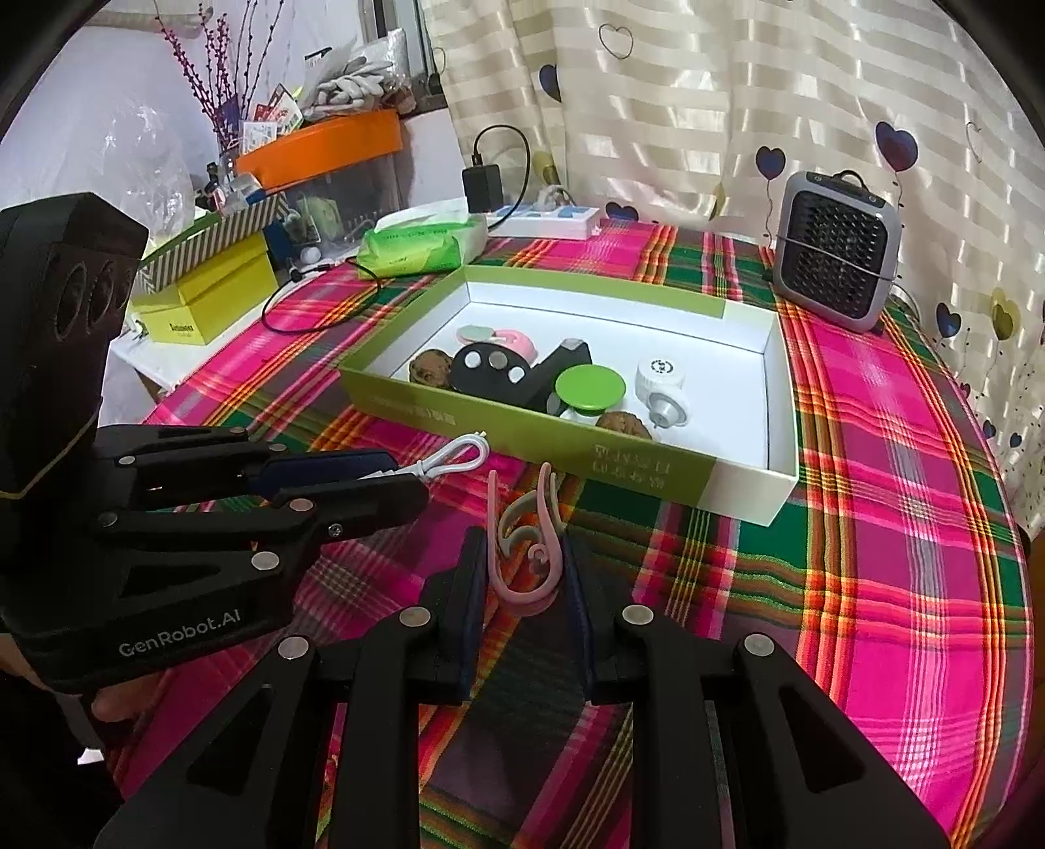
Hit the yellow box at (234, 281) sideways toward the farthest side edge of the frame. Which way is that, right or left?
right
If the robot kept only the left half of the image, would the part of the yellow box at (234, 281) still be visible?
yes
If the green disc were picked up and set down right beside the pink hair clip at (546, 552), would it have moved mostly away from the camera or toward the camera?
toward the camera
Calling sorted(objects, key=lambda o: o.y) on pixel coordinates with y pointing down, which is first, the pink hair clip or the green disc?
the green disc
If the pink hair clip were moved to exactly where the green disc is, would it look smaller in the photo?
yes
